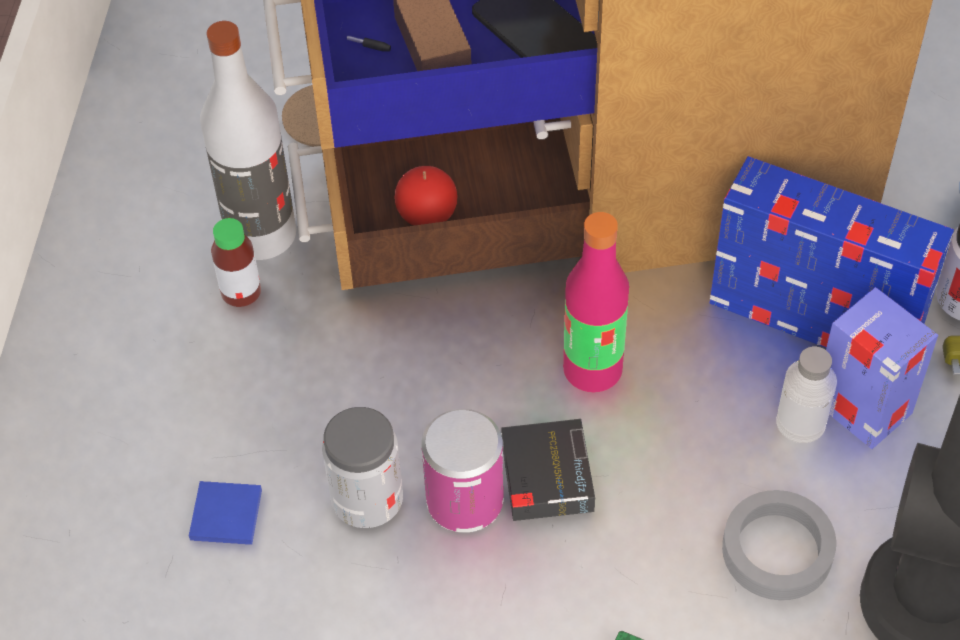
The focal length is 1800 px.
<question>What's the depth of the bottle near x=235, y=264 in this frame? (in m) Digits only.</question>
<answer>1.81</answer>
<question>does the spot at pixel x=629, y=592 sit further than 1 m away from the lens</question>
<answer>Yep.</answer>
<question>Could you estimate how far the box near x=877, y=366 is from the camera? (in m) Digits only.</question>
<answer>1.66</answer>
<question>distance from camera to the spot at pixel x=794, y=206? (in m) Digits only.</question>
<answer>1.71</answer>
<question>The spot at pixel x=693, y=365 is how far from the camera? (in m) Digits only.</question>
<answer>1.82</answer>
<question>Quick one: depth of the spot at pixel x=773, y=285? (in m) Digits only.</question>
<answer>1.79</answer>
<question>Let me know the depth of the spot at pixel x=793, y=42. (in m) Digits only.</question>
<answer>1.64</answer>
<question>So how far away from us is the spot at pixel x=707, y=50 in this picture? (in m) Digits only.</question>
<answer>1.63</answer>
